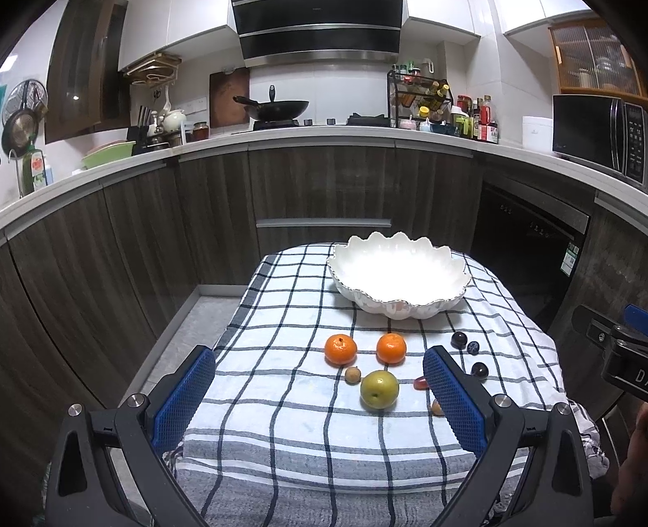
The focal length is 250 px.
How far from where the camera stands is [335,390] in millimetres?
302

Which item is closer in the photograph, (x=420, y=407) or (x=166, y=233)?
(x=420, y=407)

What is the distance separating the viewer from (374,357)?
1.164 feet

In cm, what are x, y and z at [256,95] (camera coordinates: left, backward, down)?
(40.5, -127.6, -103.8)

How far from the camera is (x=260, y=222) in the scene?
3.572 ft

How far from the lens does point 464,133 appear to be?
39.22 inches

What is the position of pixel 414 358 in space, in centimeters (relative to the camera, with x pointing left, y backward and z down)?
(-13.7, -34.7, 14.1)

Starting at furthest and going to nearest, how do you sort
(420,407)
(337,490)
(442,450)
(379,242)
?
(379,242)
(420,407)
(442,450)
(337,490)

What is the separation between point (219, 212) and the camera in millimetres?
1067

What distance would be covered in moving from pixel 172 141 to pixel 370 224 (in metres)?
1.289

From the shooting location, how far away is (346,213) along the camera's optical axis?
105.8 centimetres

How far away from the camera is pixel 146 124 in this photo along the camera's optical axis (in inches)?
43.14

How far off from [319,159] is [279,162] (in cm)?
16.2

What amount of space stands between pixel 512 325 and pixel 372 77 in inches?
58.16

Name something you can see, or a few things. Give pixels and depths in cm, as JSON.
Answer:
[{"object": "checked cloth", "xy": [281, 411], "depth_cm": 27.1}, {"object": "white scalloped bowl", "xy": [398, 279], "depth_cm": 53.8}, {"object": "small brown fruit", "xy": [352, 374], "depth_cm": 30.7}, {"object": "green apple", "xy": [379, 390], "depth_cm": 25.8}]

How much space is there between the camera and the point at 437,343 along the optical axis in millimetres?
369

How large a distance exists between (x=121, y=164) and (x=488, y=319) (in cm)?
112.1

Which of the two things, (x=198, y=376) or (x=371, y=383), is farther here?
(x=371, y=383)
